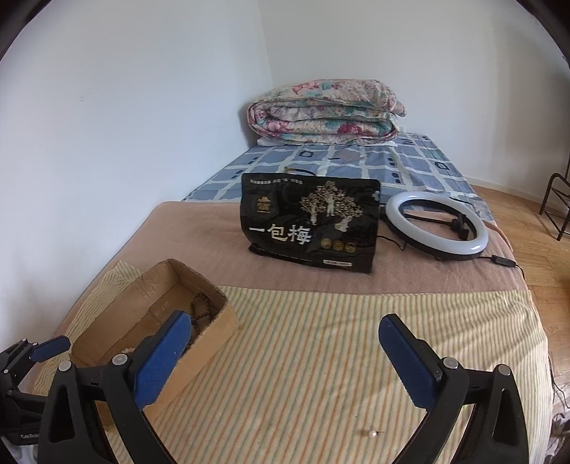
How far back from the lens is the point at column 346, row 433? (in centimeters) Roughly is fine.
Close to 17 cm.
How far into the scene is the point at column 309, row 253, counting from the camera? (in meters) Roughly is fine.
That's 0.37 m.
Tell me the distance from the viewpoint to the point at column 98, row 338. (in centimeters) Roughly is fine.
The depth is 25 cm.
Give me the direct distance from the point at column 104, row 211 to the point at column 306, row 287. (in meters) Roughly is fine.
roughly 0.55 m
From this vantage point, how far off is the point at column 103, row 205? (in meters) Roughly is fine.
Depth: 0.46 m.
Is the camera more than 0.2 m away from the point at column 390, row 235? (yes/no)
yes
